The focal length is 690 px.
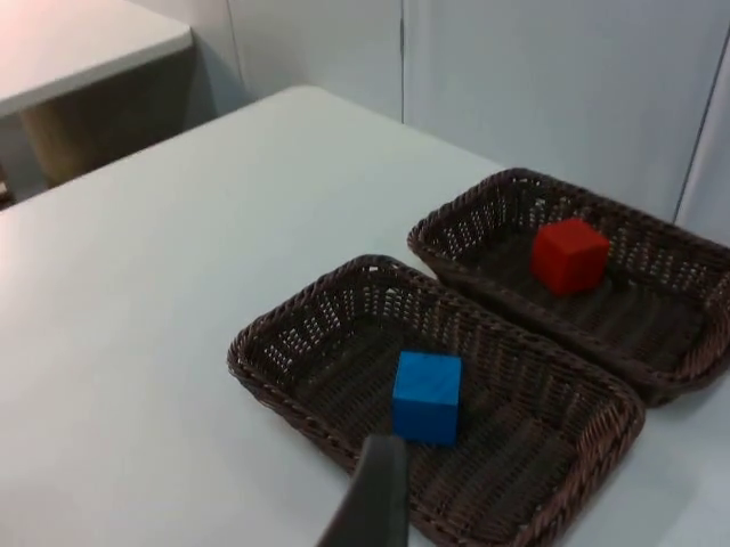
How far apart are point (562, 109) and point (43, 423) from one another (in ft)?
2.013

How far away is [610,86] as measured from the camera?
2.374 feet

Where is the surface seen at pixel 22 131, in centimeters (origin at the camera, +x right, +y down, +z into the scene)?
(-66.9, -31.8, 137.7)

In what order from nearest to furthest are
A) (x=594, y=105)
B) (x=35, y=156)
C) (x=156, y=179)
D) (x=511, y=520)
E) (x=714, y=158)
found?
(x=511, y=520) → (x=714, y=158) → (x=594, y=105) → (x=156, y=179) → (x=35, y=156)

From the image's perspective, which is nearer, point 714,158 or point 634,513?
point 634,513

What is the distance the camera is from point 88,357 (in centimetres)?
65.5

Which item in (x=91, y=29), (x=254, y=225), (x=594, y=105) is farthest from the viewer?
(x=91, y=29)

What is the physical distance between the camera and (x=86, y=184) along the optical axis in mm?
895

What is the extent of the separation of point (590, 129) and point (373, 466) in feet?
2.422

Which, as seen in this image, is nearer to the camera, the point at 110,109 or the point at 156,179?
the point at 156,179

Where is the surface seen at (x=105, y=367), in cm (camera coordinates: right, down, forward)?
(-23.7, 6.8, 64.4)

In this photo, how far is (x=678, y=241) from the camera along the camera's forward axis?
2.114ft

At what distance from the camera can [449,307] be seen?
603 millimetres

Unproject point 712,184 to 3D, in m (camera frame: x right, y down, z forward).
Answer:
(0.346, -0.109, 0.697)

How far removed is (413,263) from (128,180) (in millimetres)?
402

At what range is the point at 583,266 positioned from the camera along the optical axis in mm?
645

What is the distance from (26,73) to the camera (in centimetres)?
113.3

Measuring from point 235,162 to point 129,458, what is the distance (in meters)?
0.471

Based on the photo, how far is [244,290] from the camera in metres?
0.720

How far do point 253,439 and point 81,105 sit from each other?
1064 mm

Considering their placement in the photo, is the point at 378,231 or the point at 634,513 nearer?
the point at 634,513

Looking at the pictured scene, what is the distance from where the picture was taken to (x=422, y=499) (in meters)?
0.508

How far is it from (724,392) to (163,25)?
3.659 ft
